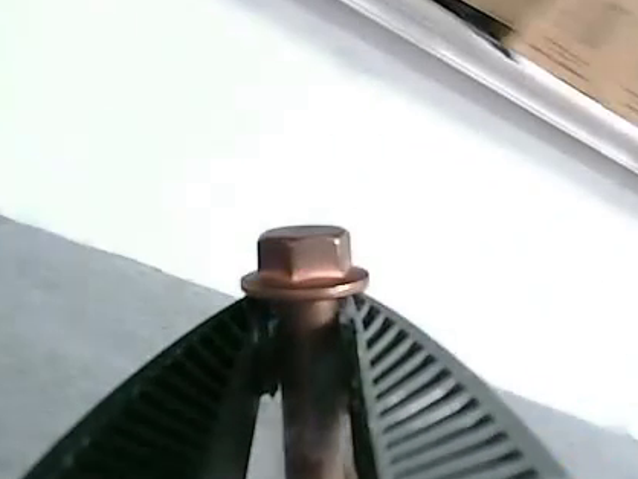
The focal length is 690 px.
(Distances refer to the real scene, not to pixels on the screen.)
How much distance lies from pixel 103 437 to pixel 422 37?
0.397 metres

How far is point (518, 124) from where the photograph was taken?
1.717 ft

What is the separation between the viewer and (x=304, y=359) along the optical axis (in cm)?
12.6

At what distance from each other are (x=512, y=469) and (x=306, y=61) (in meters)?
0.407

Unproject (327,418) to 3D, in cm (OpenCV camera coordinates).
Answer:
(0.2, 3.3, 12.9)

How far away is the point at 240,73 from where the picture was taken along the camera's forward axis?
0.461m

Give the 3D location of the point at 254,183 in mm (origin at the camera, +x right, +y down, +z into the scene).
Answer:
(-48, -41, 504)

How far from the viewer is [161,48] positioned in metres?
0.442

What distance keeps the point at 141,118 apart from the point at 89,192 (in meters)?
0.067

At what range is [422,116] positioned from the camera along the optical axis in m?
0.503

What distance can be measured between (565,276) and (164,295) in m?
0.348

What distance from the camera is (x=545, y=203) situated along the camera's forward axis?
1.856ft

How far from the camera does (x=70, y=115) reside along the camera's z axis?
0.453 meters

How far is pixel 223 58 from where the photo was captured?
453 mm

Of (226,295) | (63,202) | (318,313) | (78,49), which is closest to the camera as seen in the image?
(318,313)

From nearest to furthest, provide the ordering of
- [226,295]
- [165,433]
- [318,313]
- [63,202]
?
[165,433] → [318,313] → [63,202] → [226,295]

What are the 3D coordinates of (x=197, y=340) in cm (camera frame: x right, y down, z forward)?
(-2.1, 1.7, 11.9)

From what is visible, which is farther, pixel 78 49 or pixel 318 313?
pixel 78 49

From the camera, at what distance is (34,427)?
1.104ft

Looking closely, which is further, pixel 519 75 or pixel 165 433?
pixel 519 75

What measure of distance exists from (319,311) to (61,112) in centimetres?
38.1

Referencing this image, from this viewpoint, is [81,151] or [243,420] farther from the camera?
[81,151]

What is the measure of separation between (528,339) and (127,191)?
1.261ft
